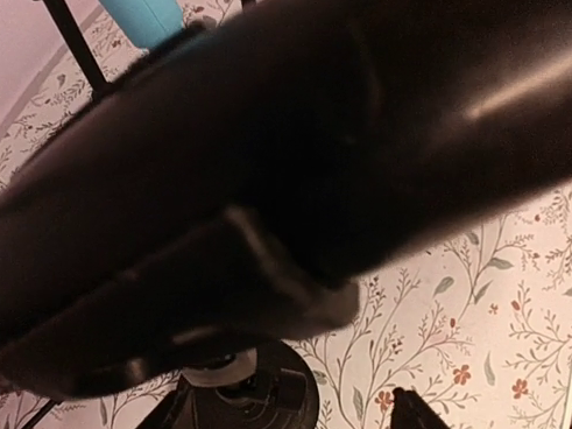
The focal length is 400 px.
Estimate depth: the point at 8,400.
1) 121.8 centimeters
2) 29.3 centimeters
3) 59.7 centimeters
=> 2
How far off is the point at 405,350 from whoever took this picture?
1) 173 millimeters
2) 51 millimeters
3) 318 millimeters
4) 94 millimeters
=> 3
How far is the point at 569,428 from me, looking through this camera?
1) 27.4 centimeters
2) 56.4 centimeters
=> 1
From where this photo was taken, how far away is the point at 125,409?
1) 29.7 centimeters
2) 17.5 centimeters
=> 1
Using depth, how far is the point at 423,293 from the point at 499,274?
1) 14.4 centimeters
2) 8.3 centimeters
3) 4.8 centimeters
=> 2
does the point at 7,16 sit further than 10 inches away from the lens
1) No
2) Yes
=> 2
